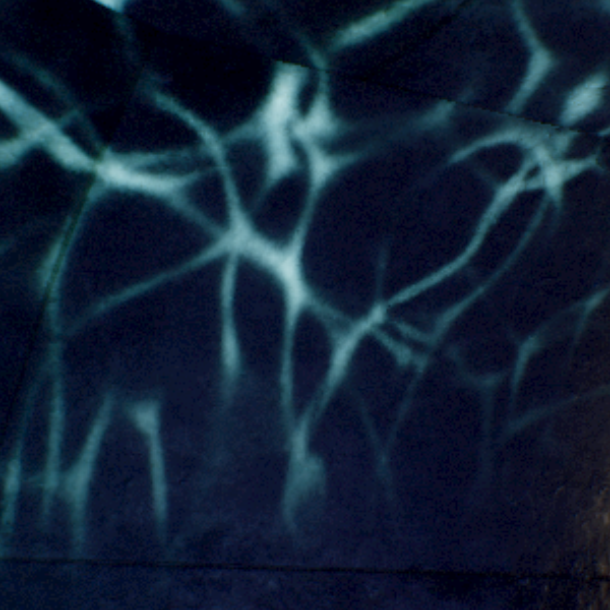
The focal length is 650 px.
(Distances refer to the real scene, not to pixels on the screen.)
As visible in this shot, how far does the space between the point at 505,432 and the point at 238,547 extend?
1.49 metres

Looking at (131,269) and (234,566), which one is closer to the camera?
(131,269)

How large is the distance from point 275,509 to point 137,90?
6.55 ft

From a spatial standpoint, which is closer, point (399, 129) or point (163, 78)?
point (163, 78)

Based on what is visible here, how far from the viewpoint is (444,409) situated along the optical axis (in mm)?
3311

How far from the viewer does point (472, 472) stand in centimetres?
337

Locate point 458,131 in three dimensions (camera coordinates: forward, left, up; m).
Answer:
(2.62, -0.62, 0.70)

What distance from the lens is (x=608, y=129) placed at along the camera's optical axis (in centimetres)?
247

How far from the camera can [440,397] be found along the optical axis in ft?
10.8

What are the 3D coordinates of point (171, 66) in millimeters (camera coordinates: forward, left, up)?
(2360, 466, 844)

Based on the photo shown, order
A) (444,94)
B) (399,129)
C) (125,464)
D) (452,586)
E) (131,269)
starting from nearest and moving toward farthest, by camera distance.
(444,94), (399,129), (131,269), (125,464), (452,586)

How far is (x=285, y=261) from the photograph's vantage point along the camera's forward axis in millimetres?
2921

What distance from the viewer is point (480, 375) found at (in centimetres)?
330

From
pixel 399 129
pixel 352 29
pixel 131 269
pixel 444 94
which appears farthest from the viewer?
pixel 131 269

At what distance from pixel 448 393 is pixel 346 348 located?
60cm

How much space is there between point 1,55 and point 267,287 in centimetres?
134

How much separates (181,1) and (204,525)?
2241 millimetres

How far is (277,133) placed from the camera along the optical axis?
2572 mm

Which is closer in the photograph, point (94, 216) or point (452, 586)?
point (94, 216)

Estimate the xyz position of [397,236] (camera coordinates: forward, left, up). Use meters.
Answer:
(2.93, -0.42, 0.30)

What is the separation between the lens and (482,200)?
9.38 ft

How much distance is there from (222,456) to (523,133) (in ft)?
6.49

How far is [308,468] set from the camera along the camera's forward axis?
3.23 meters
